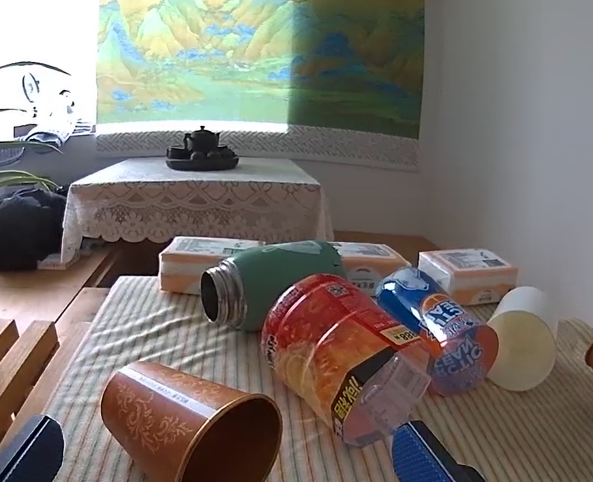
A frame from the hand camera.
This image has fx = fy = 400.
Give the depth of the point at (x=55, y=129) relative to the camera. 5.0 ft
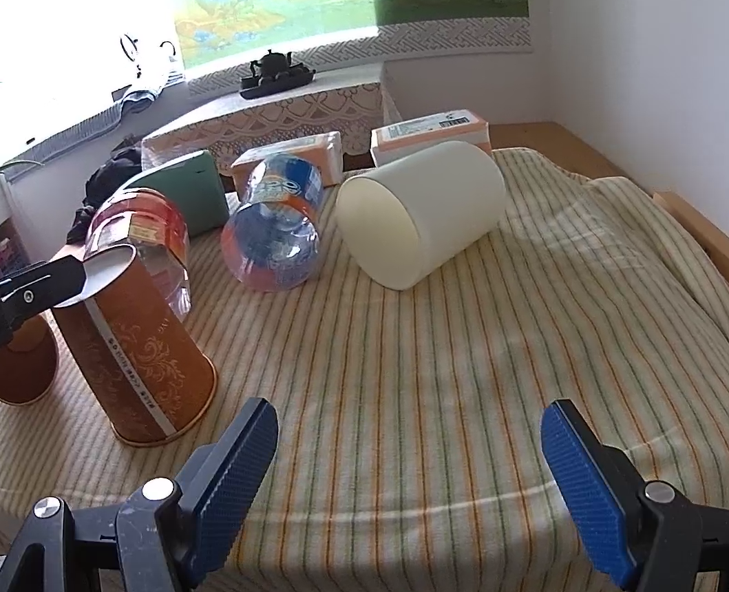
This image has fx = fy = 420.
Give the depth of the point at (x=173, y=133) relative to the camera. 3.4 ft
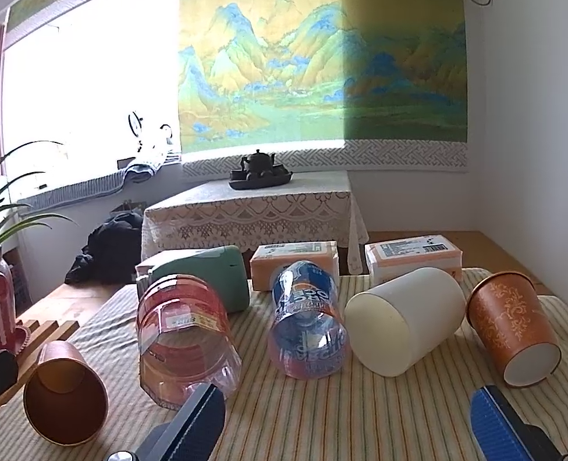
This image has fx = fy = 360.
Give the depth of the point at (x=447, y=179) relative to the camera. 5.5 ft
